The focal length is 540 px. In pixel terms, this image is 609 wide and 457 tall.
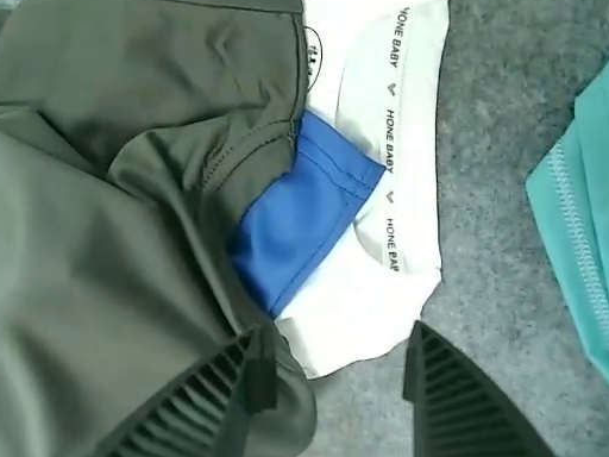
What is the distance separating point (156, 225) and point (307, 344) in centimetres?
8.8

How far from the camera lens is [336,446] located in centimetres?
26.6

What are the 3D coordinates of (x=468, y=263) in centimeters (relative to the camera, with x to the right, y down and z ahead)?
(7.6, 1.6, 24.8)

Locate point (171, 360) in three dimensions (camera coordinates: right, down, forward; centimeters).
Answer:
(-5.2, 5.2, 20.9)

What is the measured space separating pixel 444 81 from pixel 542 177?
6.1 cm

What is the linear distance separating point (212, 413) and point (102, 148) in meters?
0.20

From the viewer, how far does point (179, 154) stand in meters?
0.25

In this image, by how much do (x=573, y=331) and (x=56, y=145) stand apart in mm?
247

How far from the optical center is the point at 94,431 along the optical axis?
8.18 inches

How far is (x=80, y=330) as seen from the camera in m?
0.20

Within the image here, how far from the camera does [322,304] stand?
0.24m

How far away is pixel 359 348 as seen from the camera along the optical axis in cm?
24.4

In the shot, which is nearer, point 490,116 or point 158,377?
point 158,377

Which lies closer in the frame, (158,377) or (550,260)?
(158,377)

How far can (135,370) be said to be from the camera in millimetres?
207

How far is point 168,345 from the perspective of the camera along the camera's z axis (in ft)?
0.69

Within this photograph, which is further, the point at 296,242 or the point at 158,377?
the point at 296,242

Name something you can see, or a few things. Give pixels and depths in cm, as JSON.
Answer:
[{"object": "blue shirt", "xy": [302, 218], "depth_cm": 24.4}, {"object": "white shirt", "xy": [385, 142], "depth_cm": 24.4}, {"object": "olive shirt", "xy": [71, 226], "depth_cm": 21.1}]
